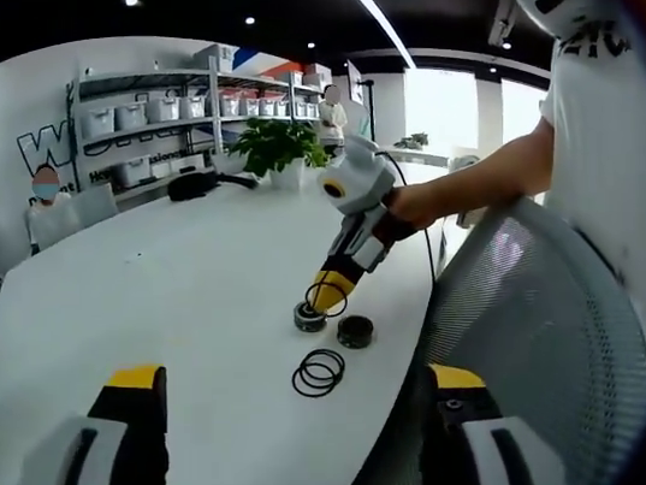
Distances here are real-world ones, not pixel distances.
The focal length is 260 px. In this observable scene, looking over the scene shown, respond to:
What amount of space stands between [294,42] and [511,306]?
202.35 inches

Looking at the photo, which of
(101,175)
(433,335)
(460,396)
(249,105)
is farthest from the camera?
(249,105)

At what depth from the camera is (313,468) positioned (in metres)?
0.143

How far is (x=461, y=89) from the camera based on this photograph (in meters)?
4.186

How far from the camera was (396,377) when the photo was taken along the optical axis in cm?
23.1

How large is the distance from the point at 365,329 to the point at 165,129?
9.401ft

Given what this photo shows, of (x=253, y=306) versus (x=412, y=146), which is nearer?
(x=253, y=306)

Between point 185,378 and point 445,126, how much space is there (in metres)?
5.865

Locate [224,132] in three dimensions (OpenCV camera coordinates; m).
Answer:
(-1.277, -1.472, 2.978)

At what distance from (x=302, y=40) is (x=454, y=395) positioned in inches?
205.57

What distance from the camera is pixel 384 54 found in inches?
163.10

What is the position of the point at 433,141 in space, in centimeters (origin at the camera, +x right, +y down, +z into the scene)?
(242.4, -219.6, 485.6)

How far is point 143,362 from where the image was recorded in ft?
0.741

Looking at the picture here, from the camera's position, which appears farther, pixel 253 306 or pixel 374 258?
pixel 253 306

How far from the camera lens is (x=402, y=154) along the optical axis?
11.027 feet

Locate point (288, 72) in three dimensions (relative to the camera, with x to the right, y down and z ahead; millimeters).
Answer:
(-482, -2637, 3288)

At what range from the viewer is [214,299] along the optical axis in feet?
1.154

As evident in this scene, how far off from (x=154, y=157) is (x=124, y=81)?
1.036m

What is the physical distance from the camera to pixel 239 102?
2676 millimetres

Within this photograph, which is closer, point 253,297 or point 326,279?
point 326,279

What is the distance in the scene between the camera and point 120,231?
2.160 ft

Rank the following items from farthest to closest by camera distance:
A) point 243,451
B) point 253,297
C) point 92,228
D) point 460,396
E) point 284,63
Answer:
point 284,63, point 92,228, point 253,297, point 243,451, point 460,396

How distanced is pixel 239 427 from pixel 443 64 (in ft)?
20.246
